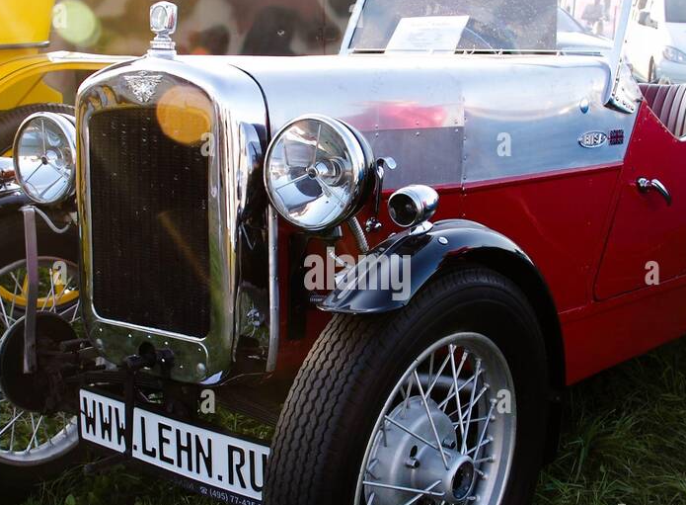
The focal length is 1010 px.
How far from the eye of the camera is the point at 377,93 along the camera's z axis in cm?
260

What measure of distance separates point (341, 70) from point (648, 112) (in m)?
1.26

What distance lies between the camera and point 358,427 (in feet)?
6.83

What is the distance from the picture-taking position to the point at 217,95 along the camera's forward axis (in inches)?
92.8

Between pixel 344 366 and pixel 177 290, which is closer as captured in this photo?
pixel 344 366

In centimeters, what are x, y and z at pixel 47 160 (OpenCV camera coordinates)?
(-82, -25, 285)

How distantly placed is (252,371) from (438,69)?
0.96m

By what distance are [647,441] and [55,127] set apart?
87.9 inches

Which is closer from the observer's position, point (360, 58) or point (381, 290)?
point (381, 290)

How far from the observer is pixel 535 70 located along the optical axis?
9.68ft

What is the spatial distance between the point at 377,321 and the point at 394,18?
6.10ft

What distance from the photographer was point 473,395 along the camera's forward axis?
255 cm

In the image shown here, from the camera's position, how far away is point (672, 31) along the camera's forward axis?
41.6 feet

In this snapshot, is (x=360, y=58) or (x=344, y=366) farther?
(x=360, y=58)

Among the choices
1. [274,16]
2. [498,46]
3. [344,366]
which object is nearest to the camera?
[344,366]

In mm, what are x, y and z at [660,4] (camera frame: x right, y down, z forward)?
(4065, -3158, 13084)

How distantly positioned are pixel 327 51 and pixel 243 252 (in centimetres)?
498

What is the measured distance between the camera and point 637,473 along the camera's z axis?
10.8ft

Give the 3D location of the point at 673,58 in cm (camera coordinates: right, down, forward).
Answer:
(402, -235, 1240)

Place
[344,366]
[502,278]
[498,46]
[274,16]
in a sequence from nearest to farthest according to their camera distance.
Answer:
[344,366], [502,278], [498,46], [274,16]

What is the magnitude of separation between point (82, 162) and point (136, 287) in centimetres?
36

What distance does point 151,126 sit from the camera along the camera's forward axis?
2.51 m

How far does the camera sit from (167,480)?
8.18 feet
